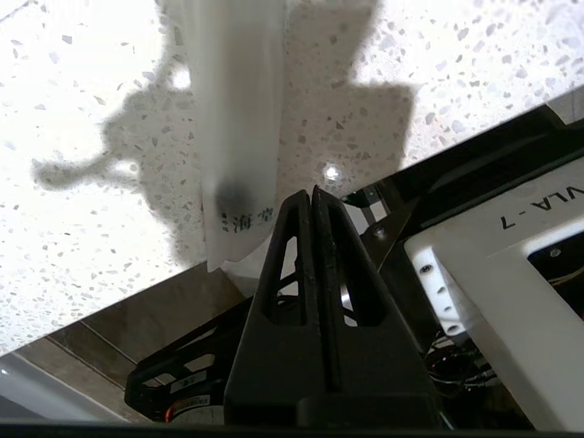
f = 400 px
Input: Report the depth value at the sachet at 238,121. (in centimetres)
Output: 14.9 cm
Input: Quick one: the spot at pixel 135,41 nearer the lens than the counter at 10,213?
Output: yep
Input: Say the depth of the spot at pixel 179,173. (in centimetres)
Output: 17.3 cm
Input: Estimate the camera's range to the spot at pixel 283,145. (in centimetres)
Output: 17.2 cm
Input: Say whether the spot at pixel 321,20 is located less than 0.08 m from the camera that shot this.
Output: nope
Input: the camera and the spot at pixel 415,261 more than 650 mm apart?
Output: nope
